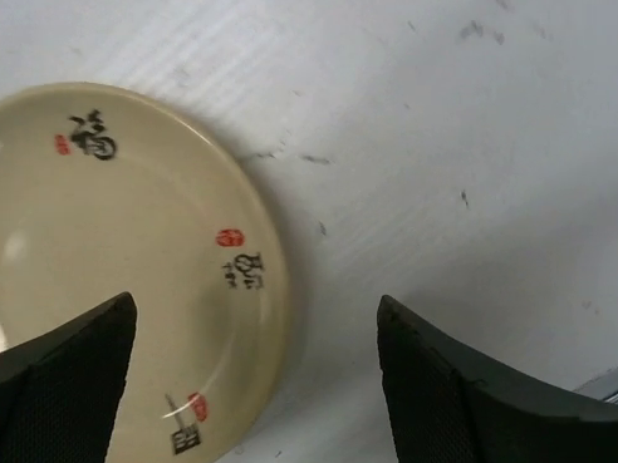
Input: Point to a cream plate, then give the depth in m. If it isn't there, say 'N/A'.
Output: [86, 271], 0.185 m
